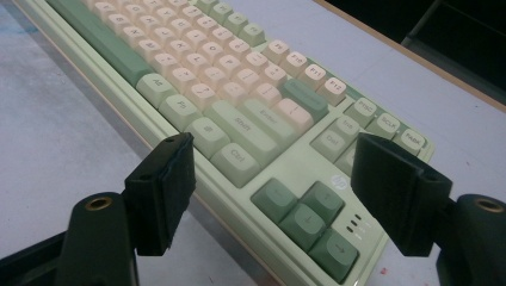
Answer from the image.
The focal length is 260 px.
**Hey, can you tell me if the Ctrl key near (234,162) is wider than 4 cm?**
nope

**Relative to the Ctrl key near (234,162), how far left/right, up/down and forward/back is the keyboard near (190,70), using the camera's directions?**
3.4 cm left, then 6.1 cm up, then 4.4 cm forward

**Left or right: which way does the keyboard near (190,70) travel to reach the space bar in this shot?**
left

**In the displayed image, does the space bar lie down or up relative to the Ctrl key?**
up

